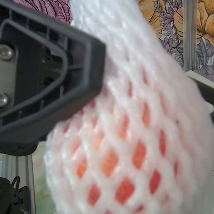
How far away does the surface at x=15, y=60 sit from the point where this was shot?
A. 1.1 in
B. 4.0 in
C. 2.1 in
B.
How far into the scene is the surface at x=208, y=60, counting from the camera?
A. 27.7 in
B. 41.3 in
A.
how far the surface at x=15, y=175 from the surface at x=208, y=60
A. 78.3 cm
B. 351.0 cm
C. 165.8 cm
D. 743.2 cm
A.
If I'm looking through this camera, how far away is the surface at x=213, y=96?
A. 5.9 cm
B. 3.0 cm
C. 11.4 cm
C.
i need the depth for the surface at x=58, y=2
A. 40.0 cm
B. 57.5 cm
B.
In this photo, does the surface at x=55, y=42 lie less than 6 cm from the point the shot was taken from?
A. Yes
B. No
B.
